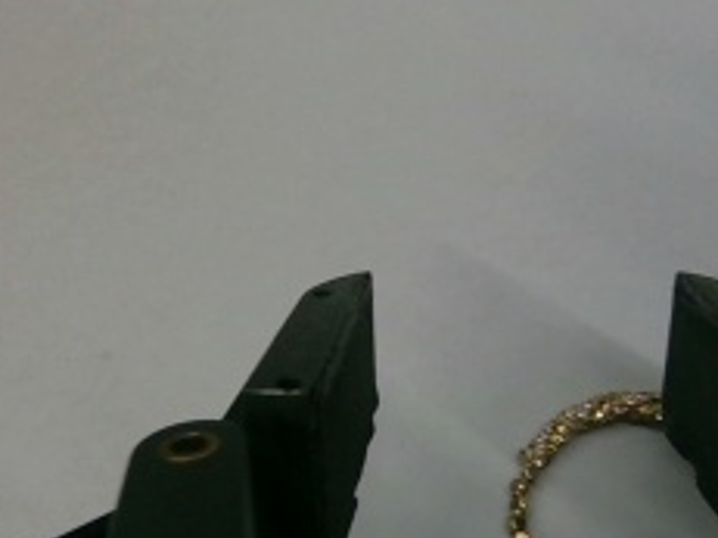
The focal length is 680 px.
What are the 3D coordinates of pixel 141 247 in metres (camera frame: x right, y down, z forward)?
(-0.050, -0.005, 0.168)

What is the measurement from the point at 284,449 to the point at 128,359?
93 mm

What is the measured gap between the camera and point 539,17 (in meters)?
0.166

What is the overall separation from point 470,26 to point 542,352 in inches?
3.51

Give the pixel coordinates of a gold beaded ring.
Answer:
[536, 530]

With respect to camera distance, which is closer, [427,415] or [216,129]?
[427,415]

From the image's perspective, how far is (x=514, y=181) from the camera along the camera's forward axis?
14.7cm

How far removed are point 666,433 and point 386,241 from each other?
0.230 ft

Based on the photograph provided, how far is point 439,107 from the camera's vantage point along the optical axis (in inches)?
6.37

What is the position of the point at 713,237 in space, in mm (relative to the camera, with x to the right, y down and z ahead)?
(72, -6, 128)

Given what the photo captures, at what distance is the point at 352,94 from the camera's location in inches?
6.73

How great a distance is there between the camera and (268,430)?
73mm

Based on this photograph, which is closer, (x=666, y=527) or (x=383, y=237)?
(x=666, y=527)

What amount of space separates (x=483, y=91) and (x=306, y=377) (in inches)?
4.24

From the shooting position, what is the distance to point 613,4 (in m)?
0.161

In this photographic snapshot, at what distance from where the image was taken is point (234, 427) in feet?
0.238

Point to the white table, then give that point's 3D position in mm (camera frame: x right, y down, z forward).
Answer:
[275, 94], at (-21, -44, 178)

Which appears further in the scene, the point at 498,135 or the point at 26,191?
the point at 26,191

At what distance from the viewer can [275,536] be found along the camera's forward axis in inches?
2.98
